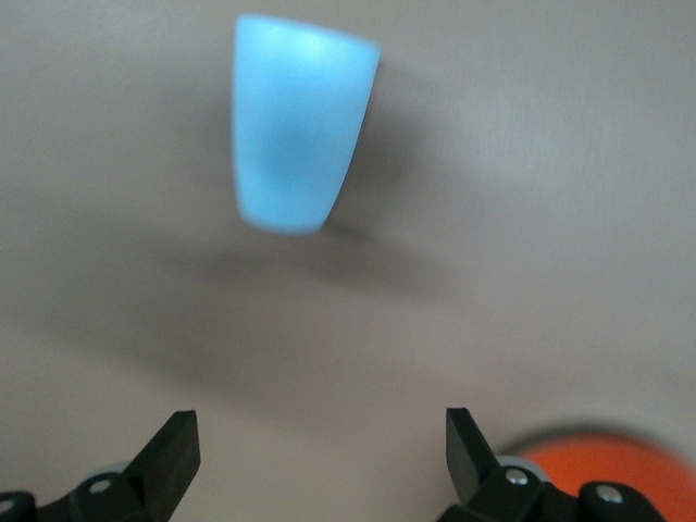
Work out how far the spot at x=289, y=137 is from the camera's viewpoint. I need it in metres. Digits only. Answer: 0.216
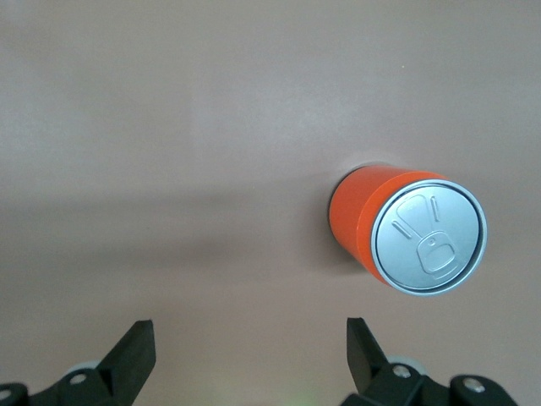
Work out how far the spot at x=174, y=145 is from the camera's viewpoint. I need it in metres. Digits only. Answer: 0.602
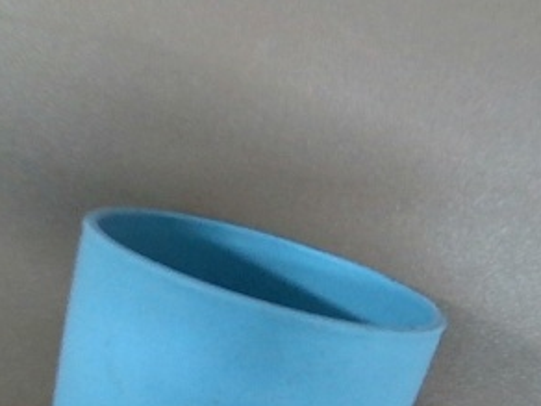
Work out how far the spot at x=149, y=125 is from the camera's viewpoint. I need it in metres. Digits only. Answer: 0.199
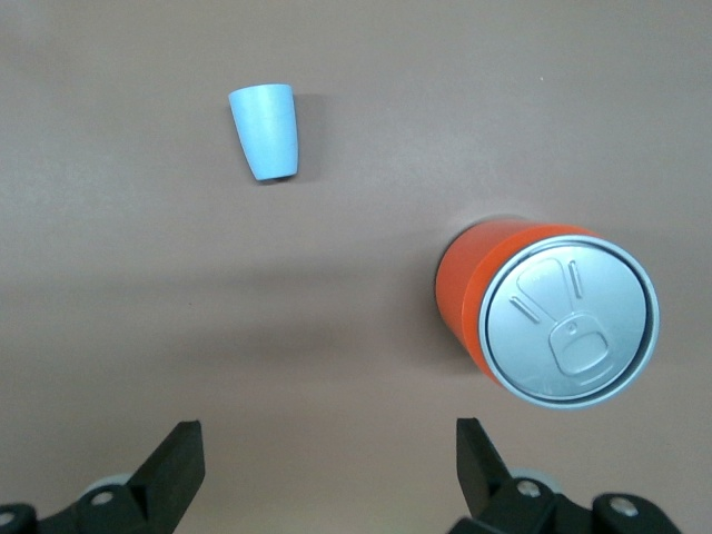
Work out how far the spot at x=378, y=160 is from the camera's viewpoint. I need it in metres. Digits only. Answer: 0.577
